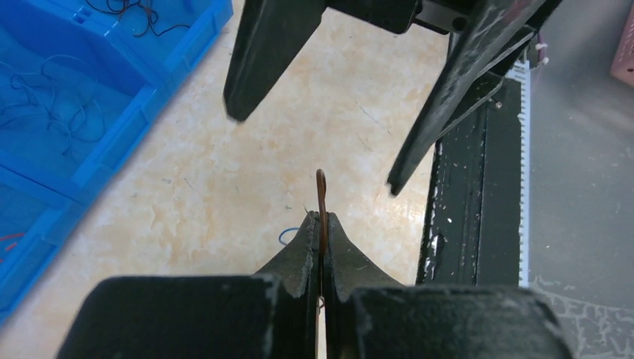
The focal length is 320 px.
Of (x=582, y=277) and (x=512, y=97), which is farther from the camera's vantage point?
(x=512, y=97)

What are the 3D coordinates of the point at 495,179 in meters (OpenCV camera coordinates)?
(0.229, 0.000, 0.426)

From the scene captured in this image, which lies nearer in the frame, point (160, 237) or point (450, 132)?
point (160, 237)

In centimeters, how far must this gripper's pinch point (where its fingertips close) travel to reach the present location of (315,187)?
24.8

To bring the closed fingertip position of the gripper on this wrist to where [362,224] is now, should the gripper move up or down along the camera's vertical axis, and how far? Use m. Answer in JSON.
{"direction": "down", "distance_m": 0.034}

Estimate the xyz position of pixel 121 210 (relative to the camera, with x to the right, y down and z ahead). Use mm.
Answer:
(-224, 35, 357)

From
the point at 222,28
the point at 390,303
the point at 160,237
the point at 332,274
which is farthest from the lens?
the point at 222,28

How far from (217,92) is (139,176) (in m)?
0.14

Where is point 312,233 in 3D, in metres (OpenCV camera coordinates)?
(-0.003, 0.019, 0.114)

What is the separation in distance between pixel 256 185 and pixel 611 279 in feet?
1.49

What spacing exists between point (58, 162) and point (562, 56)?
0.73 m

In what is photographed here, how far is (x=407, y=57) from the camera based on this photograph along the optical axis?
0.49 m

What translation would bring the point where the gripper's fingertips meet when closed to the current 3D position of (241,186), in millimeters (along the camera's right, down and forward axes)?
(-97, -11, 235)

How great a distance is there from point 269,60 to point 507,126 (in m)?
0.45

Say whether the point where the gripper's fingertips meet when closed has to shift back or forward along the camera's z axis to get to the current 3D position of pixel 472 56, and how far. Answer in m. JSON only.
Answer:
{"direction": "back", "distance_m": 0.062}

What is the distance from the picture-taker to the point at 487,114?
461 millimetres

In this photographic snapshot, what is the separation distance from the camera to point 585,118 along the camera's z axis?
0.48 metres

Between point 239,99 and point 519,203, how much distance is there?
1.394 feet

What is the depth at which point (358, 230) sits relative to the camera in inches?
15.18

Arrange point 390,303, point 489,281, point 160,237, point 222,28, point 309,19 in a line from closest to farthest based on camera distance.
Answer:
point 390,303 → point 309,19 → point 160,237 → point 489,281 → point 222,28

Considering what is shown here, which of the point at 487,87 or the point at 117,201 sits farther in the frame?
the point at 117,201

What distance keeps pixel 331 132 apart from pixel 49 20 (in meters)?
0.32

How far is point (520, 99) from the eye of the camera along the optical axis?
47.8 cm

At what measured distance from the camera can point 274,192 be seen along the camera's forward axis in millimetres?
388

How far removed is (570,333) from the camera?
0.37m

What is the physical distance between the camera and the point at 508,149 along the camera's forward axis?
1.457ft

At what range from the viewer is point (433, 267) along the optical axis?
1.249 ft
